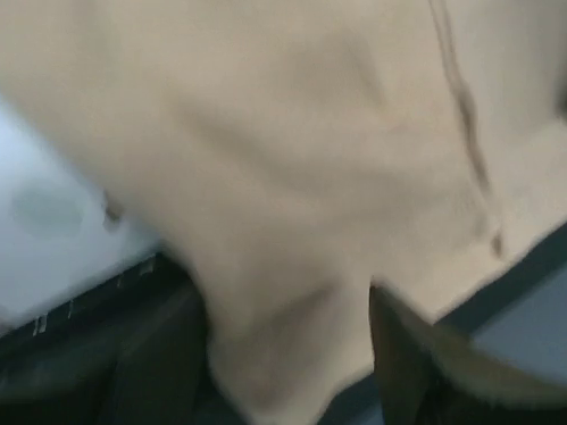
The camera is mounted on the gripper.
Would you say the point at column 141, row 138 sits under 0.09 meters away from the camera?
nope
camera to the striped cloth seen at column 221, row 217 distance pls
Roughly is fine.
not in view
